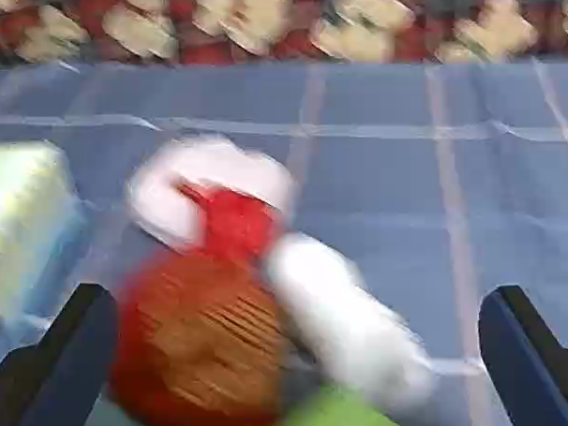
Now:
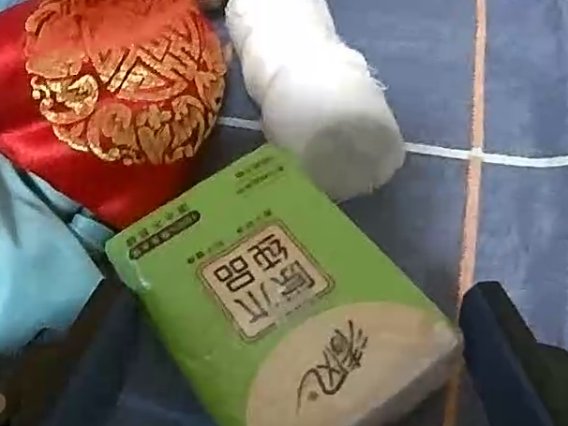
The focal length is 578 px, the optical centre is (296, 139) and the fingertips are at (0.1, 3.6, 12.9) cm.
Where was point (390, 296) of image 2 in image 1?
out of view
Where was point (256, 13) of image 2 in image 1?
[302, 279]
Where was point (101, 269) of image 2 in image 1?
out of view
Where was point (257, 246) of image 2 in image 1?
out of view
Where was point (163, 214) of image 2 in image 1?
out of view
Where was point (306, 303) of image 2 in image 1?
out of view
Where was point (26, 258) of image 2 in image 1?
out of view
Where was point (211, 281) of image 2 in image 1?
out of view
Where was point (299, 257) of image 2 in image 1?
out of view
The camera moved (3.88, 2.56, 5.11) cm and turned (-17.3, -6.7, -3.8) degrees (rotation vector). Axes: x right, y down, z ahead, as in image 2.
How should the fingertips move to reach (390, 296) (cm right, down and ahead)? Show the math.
Match in image 1: out of view, so can't triangulate
Depth by eye ≈ 11.1 cm
Right of the camera = (x - centre x) × depth / focal length = (390 - 296) × 11.1 / 578 = 1.8 cm
Down from the camera = (y - centre y) × depth / focal length = (296 - 139) × 11.1 / 578 = 3.0 cm
Offset = (right, down, depth) - fingertips = (1.8, 3.0, 11.1) - (0.1, 3.6, 12.9) = (1.7, -0.6, -1.8) cm
If I closed now, would that point be between the fingertips? yes
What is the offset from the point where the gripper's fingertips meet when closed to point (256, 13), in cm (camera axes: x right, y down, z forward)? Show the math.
Match in image 1: (302, 279)
Lens distortion: small
Corrected for the turn = (302, 279) rotated by (17.3, 6.7, 3.8) degrees = (366, 104)
Parallax in x = 366 - 256 = 110 px
Pixels from centre = 366 - 296 = 70 px
Depth = (focal length × move right - pixels from centre × move ahead) / parallax = (578 × 3.88 - 70 × 5.11) / 110 = (2242.64 - 357.7) / 110 = 1884.94 / 110 = 17.1 cm
Right of the camera = (x - centre x) × depth / focal length = (256 - 296) × 17.1 / 578 = -1.2 cm
Down from the camera = (y - centre y) × depth / focal length = (13 - 139) × 17.1 / 578 = -3.7 cm
Offset = (right, down, depth) - fingertips = (-1.2, -3.7, 17.1) - (0.1, 3.6, 12.9) = (-1.3, -7.3, 4.2) cm
If I closed now, would that point be between the fingertips? no
